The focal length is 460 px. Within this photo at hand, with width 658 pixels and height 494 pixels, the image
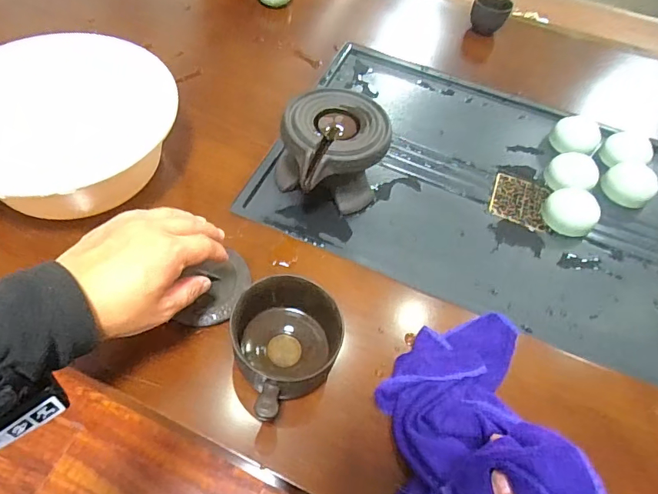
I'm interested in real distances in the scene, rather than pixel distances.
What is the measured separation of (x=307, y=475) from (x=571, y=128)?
52.8 centimetres

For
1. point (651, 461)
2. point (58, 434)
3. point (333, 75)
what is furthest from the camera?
point (58, 434)

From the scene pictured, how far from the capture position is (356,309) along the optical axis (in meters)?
0.44

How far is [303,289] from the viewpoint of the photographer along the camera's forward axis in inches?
14.75

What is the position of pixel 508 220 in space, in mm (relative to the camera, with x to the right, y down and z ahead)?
(205, -31, 548)

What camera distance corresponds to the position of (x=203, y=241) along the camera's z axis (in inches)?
13.65

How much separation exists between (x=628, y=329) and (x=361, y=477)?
12.15 inches

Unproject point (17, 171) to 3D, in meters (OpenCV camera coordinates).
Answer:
(-0.271, -0.065, 0.371)

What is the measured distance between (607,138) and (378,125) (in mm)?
337

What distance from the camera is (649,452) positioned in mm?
411

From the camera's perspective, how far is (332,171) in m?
0.45

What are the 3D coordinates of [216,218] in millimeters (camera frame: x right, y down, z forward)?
(-120, -30, 471)

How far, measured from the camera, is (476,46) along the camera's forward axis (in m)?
0.75

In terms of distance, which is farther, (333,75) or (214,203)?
(333,75)

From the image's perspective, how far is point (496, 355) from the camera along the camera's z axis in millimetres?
427

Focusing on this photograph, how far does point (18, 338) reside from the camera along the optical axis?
251 mm

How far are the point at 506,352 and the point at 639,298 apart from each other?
0.19 meters

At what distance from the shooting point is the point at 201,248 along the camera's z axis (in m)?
0.34

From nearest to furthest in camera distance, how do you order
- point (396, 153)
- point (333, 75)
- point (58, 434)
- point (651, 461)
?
point (651, 461) → point (396, 153) → point (333, 75) → point (58, 434)

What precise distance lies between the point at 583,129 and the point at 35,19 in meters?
0.76

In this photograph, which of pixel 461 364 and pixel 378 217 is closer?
pixel 461 364

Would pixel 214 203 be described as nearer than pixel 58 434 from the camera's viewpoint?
Yes

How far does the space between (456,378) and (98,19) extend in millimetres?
685
